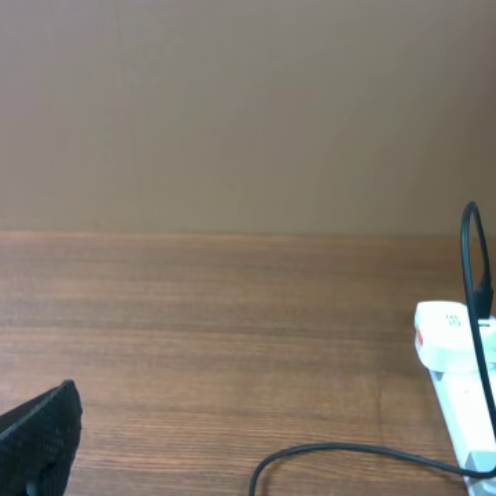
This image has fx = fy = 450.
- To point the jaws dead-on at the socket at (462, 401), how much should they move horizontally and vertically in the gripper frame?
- 11.8 cm to the right, 16.4 cm down
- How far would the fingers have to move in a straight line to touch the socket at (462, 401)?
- about 26.7 cm
